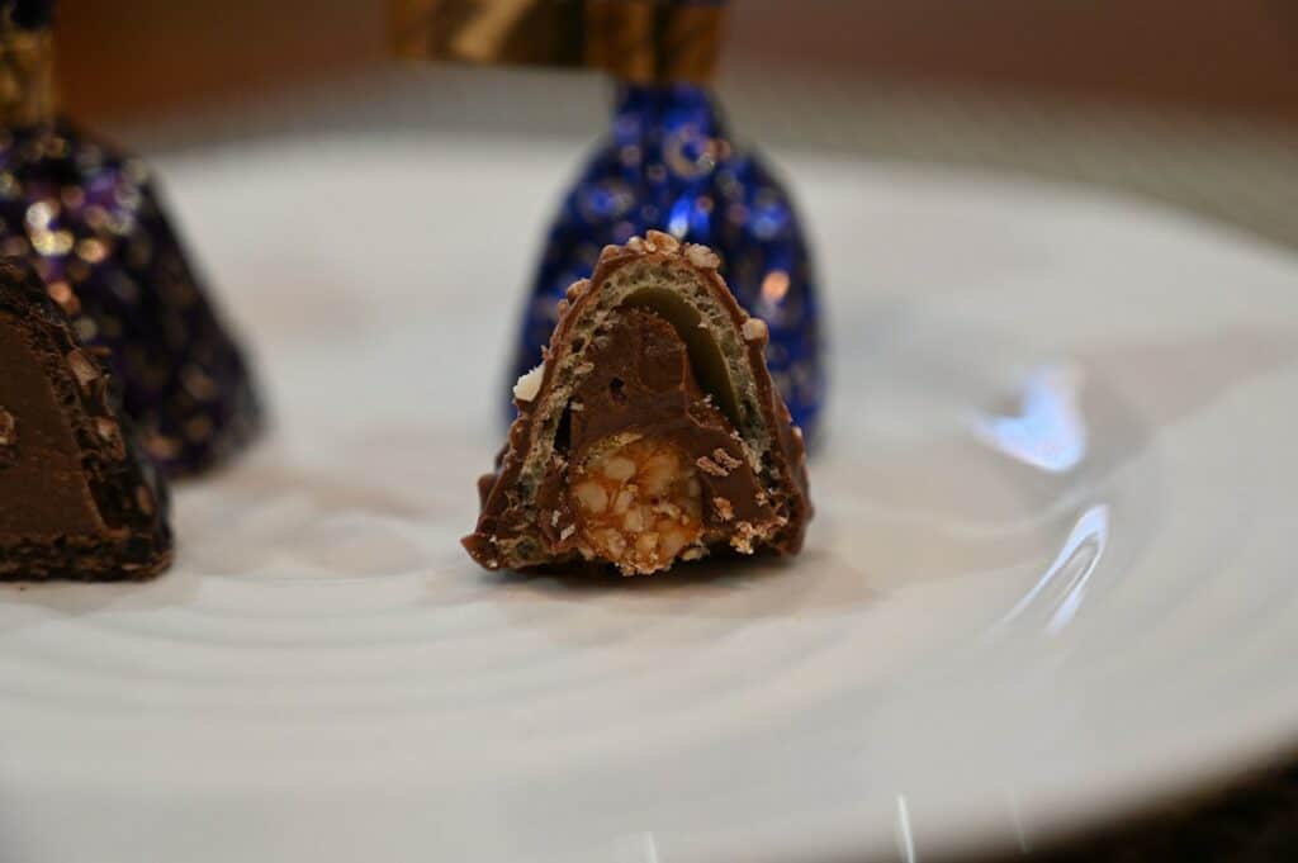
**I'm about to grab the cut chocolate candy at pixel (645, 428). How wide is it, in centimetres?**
~2.9 centimetres

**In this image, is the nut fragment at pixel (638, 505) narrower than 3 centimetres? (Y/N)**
Y

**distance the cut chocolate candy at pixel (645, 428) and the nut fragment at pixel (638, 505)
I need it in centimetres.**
~0.7 centimetres

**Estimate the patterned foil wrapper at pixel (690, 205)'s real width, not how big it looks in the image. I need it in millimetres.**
~33 millimetres

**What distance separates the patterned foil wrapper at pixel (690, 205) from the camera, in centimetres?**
~23.9 centimetres

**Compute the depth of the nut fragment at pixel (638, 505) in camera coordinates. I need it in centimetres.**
~20.1 centimetres

